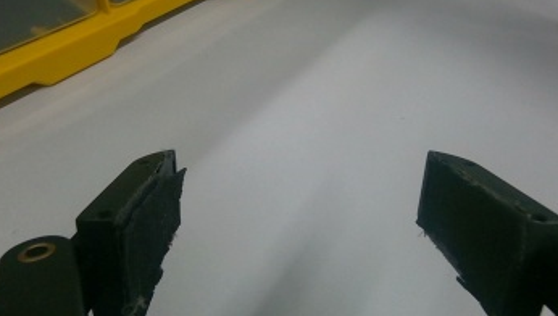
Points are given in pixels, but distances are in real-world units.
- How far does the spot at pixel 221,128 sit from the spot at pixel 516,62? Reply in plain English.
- Straight line: 27.1 centimetres.
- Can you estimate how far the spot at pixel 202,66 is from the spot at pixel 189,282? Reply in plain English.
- About 15.7 centimetres, straight-line.
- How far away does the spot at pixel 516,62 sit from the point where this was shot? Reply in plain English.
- It's about 31.2 centimetres away.
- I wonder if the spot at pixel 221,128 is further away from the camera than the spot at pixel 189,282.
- Yep
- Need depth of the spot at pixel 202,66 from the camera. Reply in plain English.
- 25.5 centimetres from the camera.
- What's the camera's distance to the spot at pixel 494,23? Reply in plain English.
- The camera is 35.0 centimetres from the spot at pixel 494,23.
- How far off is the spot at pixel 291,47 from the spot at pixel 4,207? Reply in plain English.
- Just about 21.8 centimetres.
